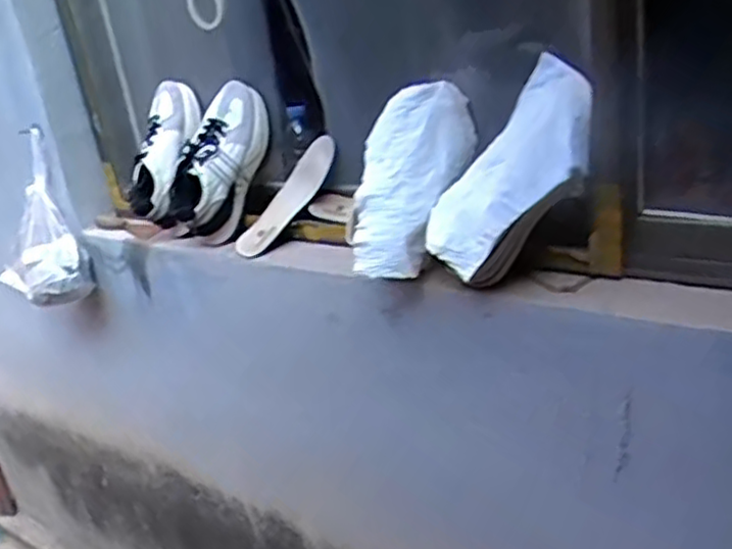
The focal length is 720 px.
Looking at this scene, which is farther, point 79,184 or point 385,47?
point 79,184

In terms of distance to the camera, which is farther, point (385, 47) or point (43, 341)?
point (43, 341)

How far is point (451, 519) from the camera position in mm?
1076

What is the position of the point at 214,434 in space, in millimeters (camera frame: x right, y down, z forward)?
(-301, 318, 1428)

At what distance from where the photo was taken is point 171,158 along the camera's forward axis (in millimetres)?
1238

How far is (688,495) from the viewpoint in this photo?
844 mm

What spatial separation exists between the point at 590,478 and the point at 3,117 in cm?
129.6

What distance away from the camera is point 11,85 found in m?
1.400

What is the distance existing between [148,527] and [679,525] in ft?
4.526

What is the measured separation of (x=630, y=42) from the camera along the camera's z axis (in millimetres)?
804

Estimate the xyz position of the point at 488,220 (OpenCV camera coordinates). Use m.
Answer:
(0.140, -0.061, 0.819)

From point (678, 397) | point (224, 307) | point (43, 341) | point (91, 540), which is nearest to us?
point (678, 397)

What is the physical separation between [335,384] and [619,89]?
595 mm

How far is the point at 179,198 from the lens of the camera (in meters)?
1.206

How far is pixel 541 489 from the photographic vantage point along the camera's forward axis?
948mm

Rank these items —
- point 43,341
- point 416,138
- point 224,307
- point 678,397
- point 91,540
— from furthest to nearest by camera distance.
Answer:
point 91,540 > point 43,341 > point 224,307 > point 416,138 > point 678,397

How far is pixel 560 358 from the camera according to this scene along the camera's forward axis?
0.867 meters

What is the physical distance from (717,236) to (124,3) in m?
1.165

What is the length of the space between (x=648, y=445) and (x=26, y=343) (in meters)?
1.533

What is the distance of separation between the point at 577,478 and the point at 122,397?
1081 millimetres

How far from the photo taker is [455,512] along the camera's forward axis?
1.061 meters

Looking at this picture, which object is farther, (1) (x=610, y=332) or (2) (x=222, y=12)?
(2) (x=222, y=12)

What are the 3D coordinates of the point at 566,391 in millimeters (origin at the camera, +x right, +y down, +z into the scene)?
(245, 143, 880)
